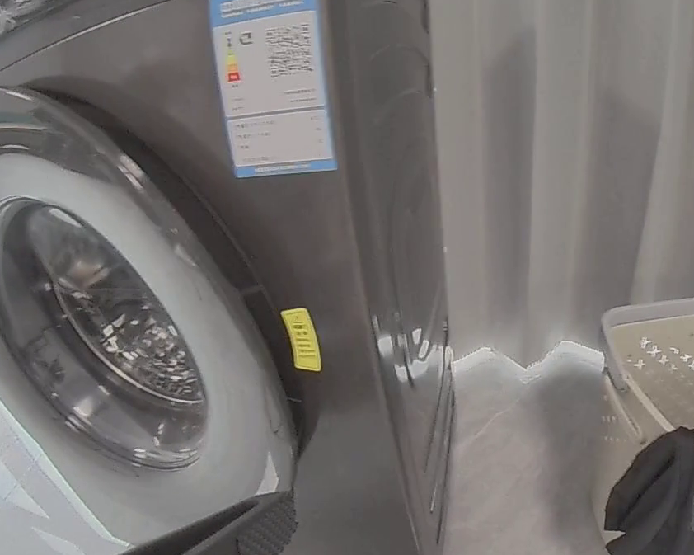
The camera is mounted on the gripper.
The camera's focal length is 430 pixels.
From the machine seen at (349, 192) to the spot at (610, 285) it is 77 cm.
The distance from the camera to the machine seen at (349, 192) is 26 cm.
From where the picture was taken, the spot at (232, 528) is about 9 cm away.
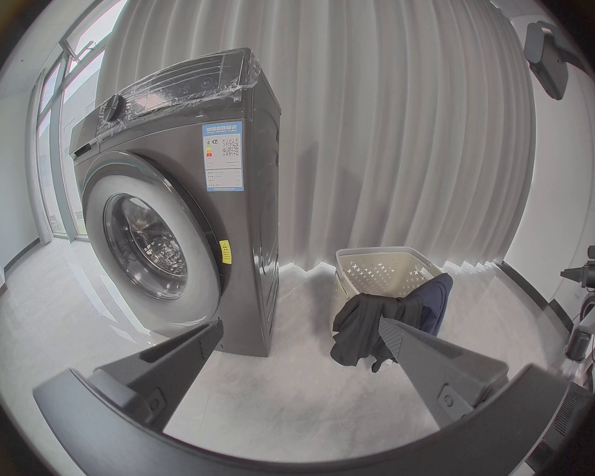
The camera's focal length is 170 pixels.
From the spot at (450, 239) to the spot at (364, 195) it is 80 cm.
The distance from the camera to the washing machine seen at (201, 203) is 27 cm.
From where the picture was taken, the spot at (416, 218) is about 85 cm away.
